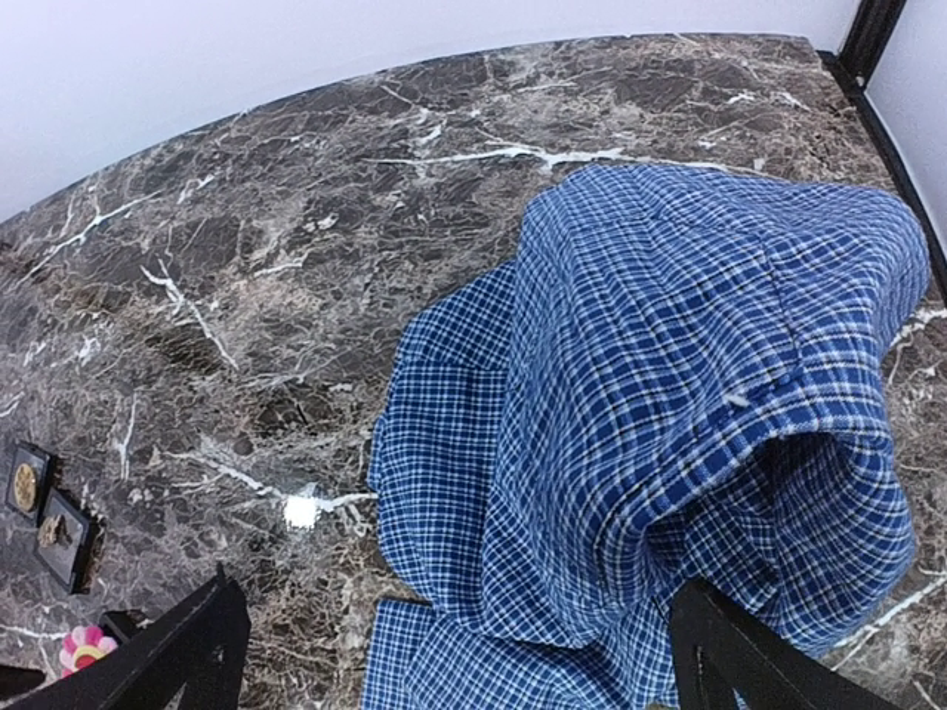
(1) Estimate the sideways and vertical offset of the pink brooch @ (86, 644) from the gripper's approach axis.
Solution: Shift 10.6 in left and 8.3 in down.
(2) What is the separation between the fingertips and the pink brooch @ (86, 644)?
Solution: The pink brooch @ (86, 644) is 13.8 in away.
